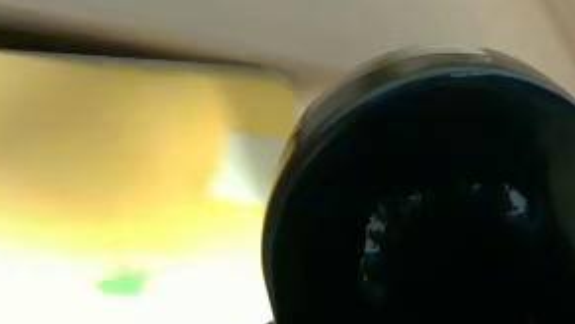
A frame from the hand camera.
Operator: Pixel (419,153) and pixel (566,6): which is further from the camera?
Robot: Pixel (566,6)
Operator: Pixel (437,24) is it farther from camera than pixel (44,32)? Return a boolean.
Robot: True
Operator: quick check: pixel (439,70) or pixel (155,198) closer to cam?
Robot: Pixel (439,70)
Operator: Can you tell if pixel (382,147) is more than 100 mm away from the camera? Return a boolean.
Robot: False
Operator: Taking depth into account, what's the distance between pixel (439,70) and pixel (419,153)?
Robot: Roughly 10 mm
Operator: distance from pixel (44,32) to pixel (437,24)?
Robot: Roughly 110 mm
